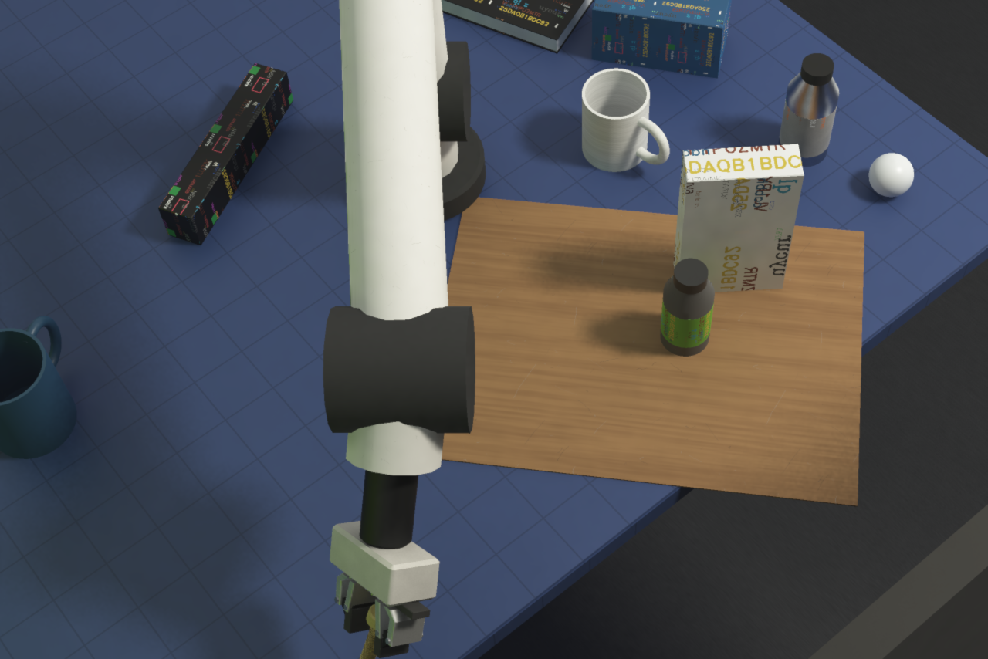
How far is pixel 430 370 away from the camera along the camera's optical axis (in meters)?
1.066

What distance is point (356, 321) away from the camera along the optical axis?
1.085 m

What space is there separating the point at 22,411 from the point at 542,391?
46.0 cm

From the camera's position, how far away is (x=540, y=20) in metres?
1.615

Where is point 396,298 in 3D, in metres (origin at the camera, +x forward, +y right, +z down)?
(1.088, -0.070, -0.023)

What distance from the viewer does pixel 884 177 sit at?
145.9 centimetres

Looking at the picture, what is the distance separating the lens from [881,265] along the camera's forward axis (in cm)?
144.4

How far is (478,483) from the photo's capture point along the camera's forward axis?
1.339m

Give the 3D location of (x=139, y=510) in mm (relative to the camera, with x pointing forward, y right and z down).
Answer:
(1341, -315, 161)

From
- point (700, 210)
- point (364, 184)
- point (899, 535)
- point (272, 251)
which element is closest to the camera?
point (364, 184)

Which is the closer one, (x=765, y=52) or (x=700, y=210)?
(x=700, y=210)

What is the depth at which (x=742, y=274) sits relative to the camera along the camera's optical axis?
1411 mm

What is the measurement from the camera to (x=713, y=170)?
51.10 inches

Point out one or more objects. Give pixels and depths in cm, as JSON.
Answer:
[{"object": "bottle", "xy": [687, 309], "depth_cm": 133.6}]

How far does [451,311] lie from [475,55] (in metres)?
0.598

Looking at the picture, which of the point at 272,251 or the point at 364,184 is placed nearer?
the point at 364,184

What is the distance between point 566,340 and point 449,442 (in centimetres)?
15.1

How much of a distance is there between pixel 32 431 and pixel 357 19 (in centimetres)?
49.2
